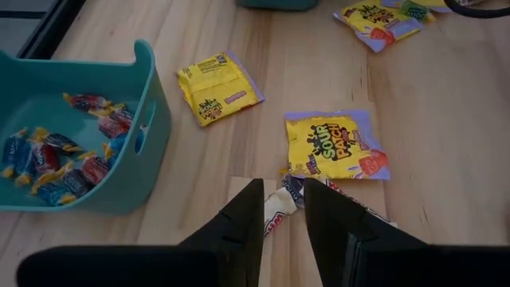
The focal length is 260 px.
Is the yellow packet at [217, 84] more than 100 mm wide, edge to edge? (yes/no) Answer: No
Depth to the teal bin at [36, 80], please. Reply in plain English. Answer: Along the camera's viewing axis, the teal bin at [36, 80] is 264 mm out.
